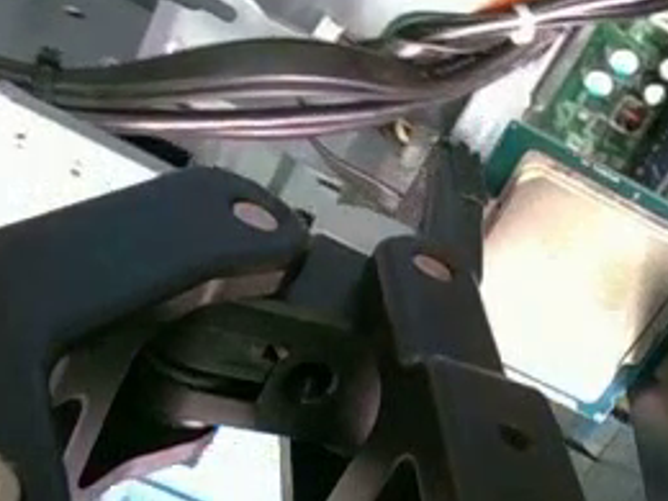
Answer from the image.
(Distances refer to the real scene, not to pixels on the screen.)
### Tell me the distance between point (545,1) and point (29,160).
12.5cm

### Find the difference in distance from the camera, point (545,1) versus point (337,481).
13.3cm

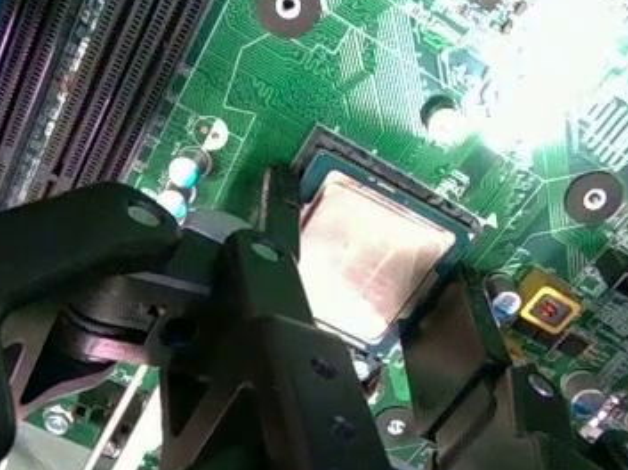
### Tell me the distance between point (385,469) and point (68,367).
5.5cm

